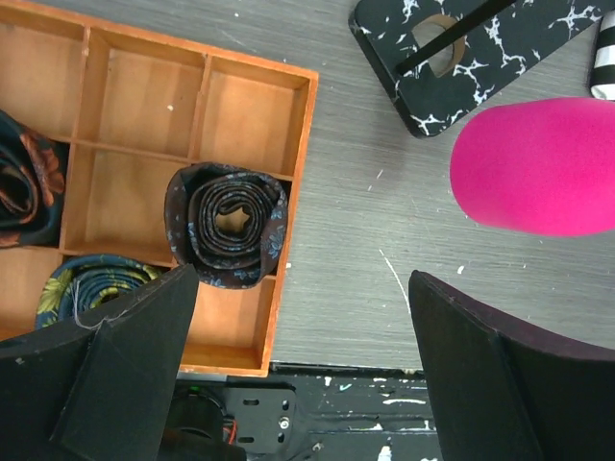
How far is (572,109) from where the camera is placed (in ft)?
0.613

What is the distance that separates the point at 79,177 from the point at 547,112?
0.318 m

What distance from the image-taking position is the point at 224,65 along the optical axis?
1.001ft

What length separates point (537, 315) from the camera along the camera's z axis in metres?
0.430

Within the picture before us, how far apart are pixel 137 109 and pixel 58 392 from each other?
30.4 cm

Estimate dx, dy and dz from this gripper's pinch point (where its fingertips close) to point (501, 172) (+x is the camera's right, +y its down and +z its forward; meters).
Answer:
(0.111, -0.051, 0.062)

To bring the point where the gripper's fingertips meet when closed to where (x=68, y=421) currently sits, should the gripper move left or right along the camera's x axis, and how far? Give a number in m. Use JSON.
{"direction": "left", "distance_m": 0.043}

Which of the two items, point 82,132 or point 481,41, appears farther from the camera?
point 481,41

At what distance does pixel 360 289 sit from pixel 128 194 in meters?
0.236

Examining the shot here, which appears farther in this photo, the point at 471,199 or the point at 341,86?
the point at 341,86

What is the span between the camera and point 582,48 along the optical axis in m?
0.396

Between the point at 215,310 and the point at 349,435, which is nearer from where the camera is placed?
the point at 215,310

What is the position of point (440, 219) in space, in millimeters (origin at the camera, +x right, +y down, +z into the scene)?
(138, -13, 391)

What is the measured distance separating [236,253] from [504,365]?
24.5 centimetres

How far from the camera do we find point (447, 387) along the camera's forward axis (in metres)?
0.109

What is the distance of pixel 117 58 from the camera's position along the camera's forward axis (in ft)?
1.021

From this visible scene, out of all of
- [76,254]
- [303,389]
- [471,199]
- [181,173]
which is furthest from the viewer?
[303,389]

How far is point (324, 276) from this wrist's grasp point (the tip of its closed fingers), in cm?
22.8

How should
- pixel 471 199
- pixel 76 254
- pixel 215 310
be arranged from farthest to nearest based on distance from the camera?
pixel 215 310 → pixel 76 254 → pixel 471 199

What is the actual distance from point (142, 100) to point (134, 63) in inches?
1.19

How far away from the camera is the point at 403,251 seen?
0.387 m

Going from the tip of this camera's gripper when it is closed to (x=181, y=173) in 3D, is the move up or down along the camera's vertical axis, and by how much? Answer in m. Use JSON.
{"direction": "up", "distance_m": 0.058}

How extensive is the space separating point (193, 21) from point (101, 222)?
7.51 inches

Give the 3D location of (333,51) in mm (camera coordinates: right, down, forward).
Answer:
(24, -168, 348)

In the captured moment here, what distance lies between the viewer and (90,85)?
287mm

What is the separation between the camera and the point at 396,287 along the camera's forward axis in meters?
0.391

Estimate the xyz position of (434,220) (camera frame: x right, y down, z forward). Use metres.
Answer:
(0.132, -0.012, 0.390)
